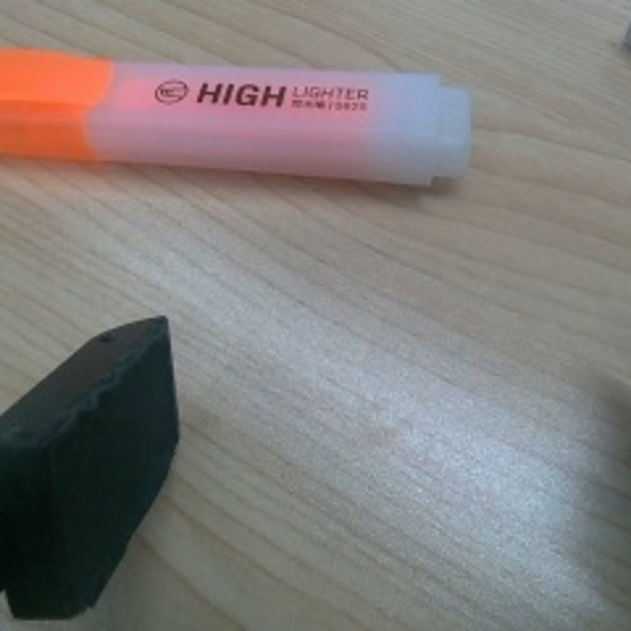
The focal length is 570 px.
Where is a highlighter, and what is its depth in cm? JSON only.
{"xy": [14, 101], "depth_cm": 12.1}
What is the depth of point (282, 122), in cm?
11.8
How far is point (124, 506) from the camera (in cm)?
7.2
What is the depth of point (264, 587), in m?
0.089
